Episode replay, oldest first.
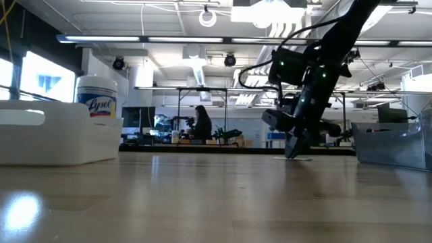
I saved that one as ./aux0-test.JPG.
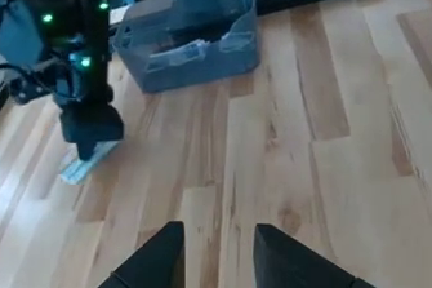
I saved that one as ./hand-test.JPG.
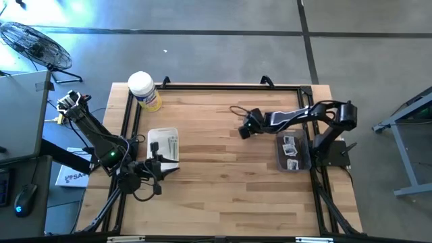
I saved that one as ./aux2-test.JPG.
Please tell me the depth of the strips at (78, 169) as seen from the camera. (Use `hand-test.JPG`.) 0.519m.
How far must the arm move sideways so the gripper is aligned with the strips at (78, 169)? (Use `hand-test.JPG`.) 0.146m to the left.
